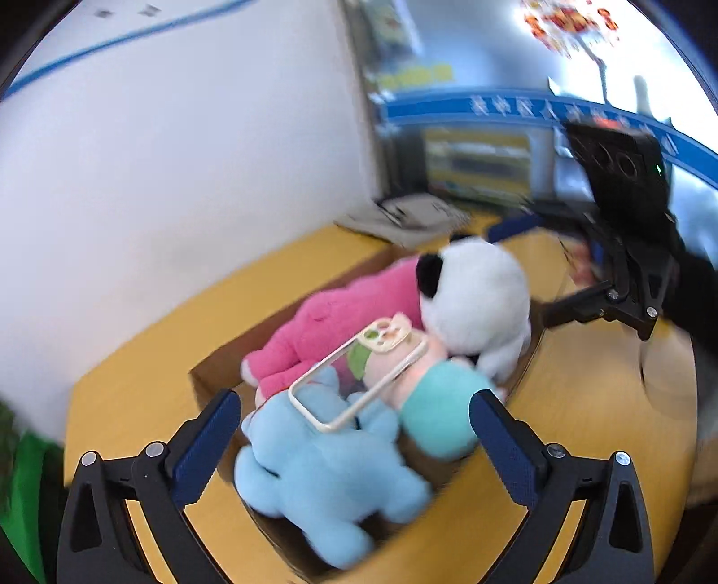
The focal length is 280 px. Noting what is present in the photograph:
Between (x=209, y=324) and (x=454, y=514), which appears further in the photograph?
(x=209, y=324)

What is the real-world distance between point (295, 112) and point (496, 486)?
3.438 ft

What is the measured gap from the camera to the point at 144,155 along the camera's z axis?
1.588 feet

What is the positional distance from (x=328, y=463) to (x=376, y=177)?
109.4 centimetres

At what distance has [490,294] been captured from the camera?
281mm

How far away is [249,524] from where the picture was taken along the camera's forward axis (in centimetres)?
24.7

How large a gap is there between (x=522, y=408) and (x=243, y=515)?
40.0 cm

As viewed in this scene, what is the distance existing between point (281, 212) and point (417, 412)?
30.99 inches

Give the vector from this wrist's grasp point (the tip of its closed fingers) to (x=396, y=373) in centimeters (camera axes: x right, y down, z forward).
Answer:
(4.4, 3.4, 15.7)

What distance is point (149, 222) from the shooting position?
574 mm

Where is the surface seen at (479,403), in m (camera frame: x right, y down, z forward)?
(0.051, 0.039, 0.100)

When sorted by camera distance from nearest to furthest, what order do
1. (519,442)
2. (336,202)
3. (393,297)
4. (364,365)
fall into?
(519,442), (364,365), (393,297), (336,202)

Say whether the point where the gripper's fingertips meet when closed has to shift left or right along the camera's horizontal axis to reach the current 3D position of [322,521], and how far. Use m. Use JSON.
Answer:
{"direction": "left", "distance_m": 0.029}

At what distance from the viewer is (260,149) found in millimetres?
712

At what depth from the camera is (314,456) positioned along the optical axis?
22.8cm

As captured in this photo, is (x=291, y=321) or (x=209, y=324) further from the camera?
(x=209, y=324)

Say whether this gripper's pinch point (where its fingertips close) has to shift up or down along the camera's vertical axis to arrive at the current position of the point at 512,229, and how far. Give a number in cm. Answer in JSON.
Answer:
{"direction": "up", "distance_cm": 11.6}

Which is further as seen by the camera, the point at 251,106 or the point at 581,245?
the point at 251,106

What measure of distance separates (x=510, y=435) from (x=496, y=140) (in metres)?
0.946

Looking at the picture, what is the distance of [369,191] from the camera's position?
1.075 metres

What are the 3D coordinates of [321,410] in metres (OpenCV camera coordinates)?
(-0.035, 0.102, 0.265)

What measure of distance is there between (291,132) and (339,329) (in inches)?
29.32

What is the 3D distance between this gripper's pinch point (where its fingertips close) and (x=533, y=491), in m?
0.094

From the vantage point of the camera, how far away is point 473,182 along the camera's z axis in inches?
33.66

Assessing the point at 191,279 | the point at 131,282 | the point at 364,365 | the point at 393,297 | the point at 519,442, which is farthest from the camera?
the point at 191,279

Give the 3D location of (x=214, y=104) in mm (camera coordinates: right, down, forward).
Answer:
(-404, -582, 550)

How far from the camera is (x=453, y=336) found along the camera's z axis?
30.0 cm
